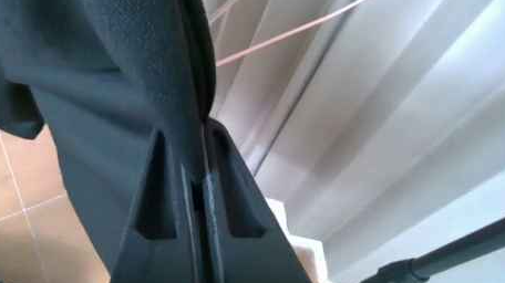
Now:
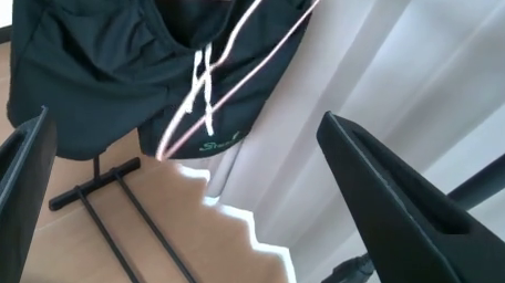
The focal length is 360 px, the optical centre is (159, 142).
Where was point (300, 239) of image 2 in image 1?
[336, 234]
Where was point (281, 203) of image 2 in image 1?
[317, 195]
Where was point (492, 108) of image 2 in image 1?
out of view
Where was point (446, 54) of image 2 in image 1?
out of view
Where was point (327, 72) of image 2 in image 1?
[390, 53]
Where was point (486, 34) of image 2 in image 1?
out of view
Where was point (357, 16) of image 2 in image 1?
out of view
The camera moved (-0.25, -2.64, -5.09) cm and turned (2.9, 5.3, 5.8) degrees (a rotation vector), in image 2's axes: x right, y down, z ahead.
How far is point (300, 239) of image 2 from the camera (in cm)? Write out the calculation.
Same point in image 1: (336, 234)
Lens distortion: small
With the camera's turn undone = (336, 234) rotated by (-2.9, -5.3, -5.8) degrees = (307, 233)
Shift in x = 307 - 300 = 7 px, too small to triangulate
Estimated depth ≈ 127.2 cm
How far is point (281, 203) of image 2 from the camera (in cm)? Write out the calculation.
Same point in image 1: (317, 195)
Lens distortion: small
With the camera's turn undone = (317, 195) rotated by (-2.9, -5.3, -5.8) degrees = (285, 197)
Shift in y = 197 - 203 = -6 px, too small to triangulate
Estimated depth ≈ 118.5 cm
